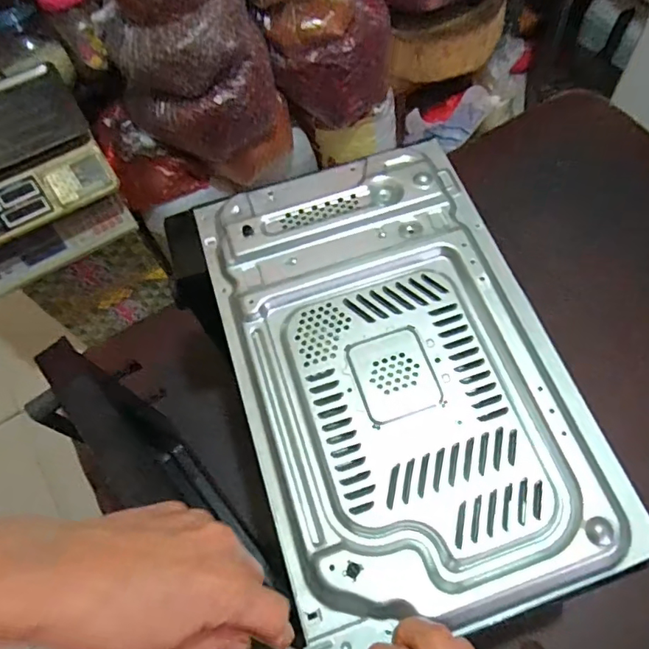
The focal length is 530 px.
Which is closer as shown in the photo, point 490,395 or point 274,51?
point 490,395

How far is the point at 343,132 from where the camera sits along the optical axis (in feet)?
4.353

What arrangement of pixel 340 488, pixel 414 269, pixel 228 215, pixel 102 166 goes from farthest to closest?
pixel 102 166, pixel 228 215, pixel 414 269, pixel 340 488

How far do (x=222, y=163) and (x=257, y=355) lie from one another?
0.920 meters

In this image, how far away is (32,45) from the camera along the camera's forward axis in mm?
1340

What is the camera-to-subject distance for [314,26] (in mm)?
1226

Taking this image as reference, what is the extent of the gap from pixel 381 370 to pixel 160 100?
3.238ft

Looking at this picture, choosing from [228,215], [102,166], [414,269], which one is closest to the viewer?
[414,269]

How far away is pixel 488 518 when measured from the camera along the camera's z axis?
367mm

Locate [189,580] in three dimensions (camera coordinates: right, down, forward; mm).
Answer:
(-69, 131, 273)

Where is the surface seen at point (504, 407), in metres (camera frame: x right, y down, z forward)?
(0.140, 0.065, 0.403)

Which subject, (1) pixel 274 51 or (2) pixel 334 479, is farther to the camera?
(1) pixel 274 51

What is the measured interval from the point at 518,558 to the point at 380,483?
10.8 centimetres

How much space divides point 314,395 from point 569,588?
0.228m

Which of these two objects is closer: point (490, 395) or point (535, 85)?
point (490, 395)

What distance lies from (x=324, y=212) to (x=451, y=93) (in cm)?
123.3

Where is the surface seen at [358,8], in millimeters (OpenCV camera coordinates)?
(81, -719, 1257)

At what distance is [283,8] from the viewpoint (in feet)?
3.973

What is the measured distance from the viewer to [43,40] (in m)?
1.342

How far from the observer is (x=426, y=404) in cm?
41.2

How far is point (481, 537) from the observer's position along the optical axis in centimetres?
36.2

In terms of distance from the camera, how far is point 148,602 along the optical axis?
0.263m

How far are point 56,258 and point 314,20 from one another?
0.785 meters
